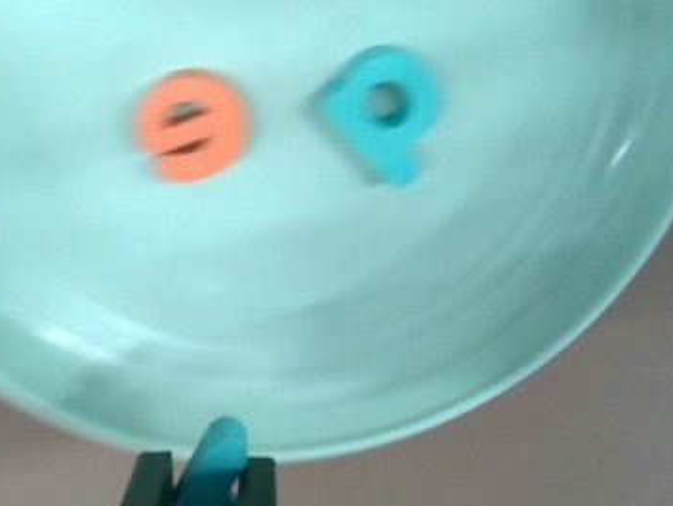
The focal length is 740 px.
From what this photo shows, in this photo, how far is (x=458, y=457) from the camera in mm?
251

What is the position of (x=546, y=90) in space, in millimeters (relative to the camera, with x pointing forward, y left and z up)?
(186, -51, 40)

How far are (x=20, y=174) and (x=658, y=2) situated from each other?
153mm

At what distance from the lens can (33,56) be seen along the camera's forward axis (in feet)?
0.53

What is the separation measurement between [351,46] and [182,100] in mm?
42

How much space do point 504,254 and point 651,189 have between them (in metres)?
0.04

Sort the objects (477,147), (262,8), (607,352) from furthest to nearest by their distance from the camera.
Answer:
(607,352)
(477,147)
(262,8)

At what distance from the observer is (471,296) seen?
20.9cm

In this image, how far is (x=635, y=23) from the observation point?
174mm

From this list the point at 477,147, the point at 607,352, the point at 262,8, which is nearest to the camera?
the point at 262,8

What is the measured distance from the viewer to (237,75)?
0.17m

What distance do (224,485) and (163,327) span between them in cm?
6.8

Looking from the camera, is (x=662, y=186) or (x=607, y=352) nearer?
(x=662, y=186)

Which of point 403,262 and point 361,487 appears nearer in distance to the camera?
point 403,262

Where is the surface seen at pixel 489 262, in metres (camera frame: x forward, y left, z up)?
(0.205, -0.041, -0.002)

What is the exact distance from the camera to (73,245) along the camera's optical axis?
0.19 meters

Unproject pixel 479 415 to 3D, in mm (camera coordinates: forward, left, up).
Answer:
(243, -45, -52)

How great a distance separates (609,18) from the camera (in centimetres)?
17.6

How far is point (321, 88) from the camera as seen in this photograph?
0.587 feet

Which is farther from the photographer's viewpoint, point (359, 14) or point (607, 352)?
point (607, 352)

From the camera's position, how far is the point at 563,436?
0.828 feet
